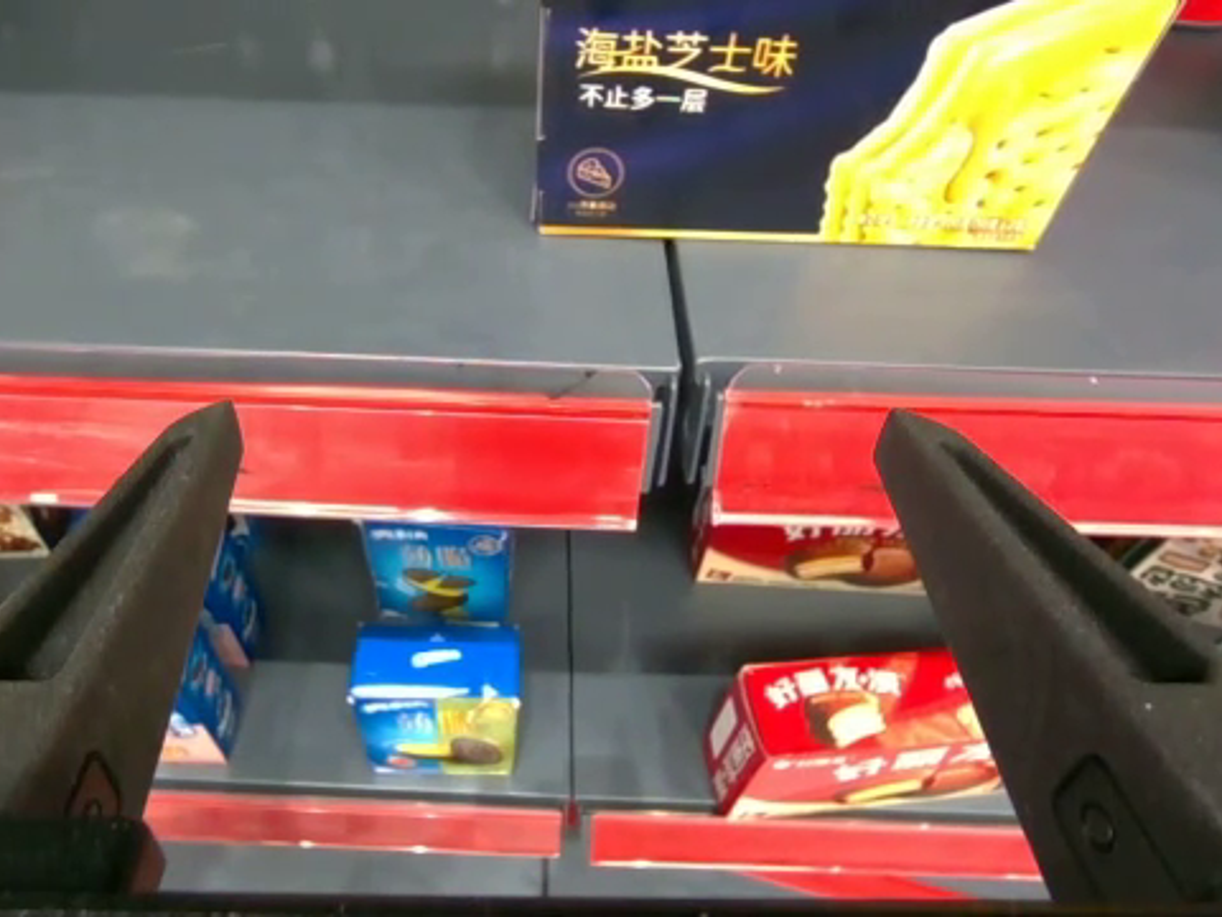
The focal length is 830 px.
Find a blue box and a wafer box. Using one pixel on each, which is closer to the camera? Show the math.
Blue box: pixel (434, 673), depth ≈ 47.1 cm
Wafer box: pixel (874, 123), depth ≈ 23.6 cm
Compare the depths: 23.6 < 47.1
Answer: wafer box
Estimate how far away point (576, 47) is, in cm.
22.8
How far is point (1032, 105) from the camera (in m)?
0.23
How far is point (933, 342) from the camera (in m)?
0.24
